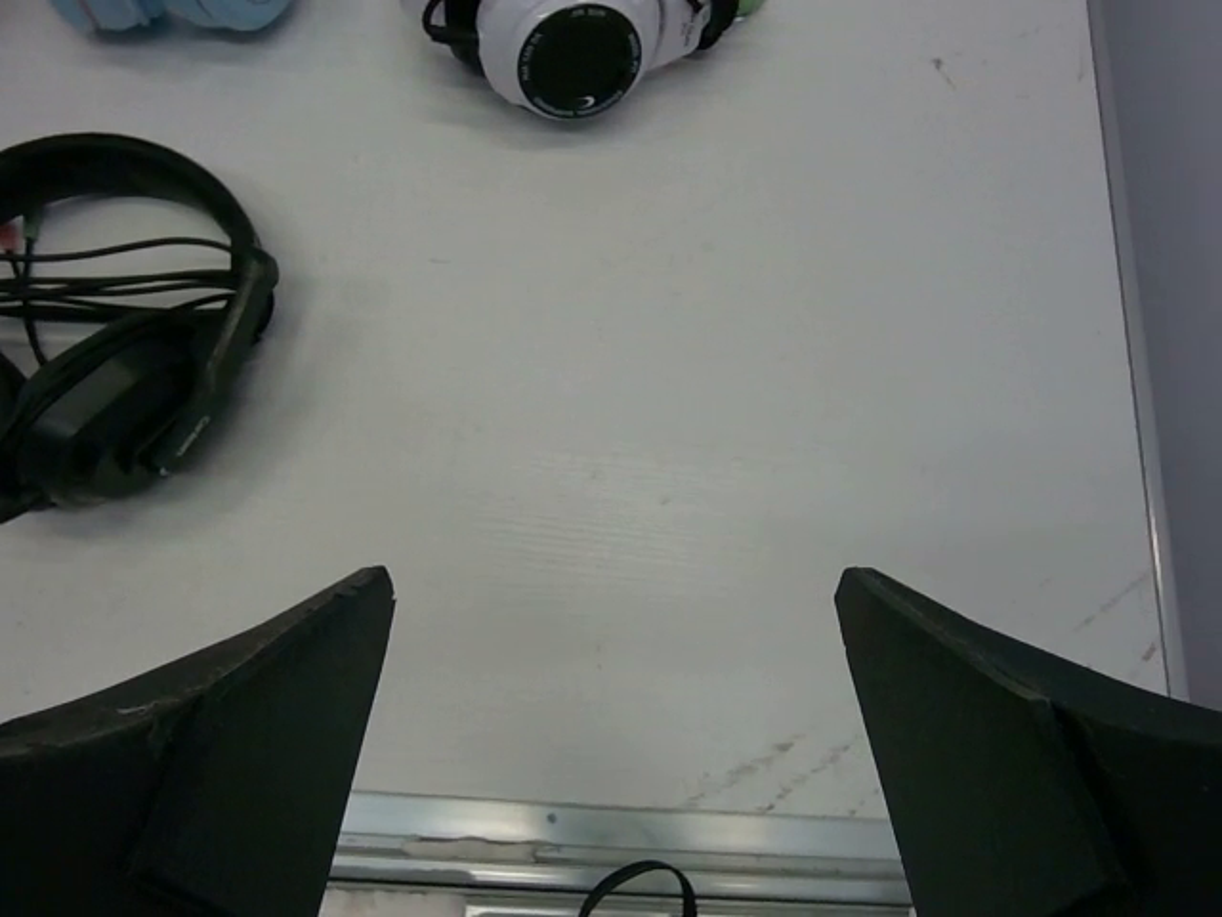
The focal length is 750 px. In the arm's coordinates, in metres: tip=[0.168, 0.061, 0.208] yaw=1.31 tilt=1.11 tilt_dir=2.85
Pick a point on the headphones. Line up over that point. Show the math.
Headphones: at (111, 411)
Going straight down, the gripper lands at: (586, 635)
Offset right in the image ≈ -0.201 m
Offset up in the image ≈ 0.090 m
Image right, in the arm's axes = (cos(yaw), sin(yaw)) = (cos(1.31), sin(1.31)) = (0.258, 0.966)
Image up, in the arm's axes = (-sin(yaw), cos(yaw)) = (-0.966, 0.258)
Move = offset right * image right + offset up * image up = -0.201 * (0.258, 0.966) + 0.090 * (-0.966, 0.258) = (-0.139, -0.171) m
Goal = tip + move = (0.168, 0.061) + (-0.139, -0.171) = (0.029, -0.110) m
Distance to move = sqrt((-0.139)^2 + (-0.171)^2) = 0.220 m
Lined up to begin with (within 0.02 m)? 0.220 >= 0.02, so no
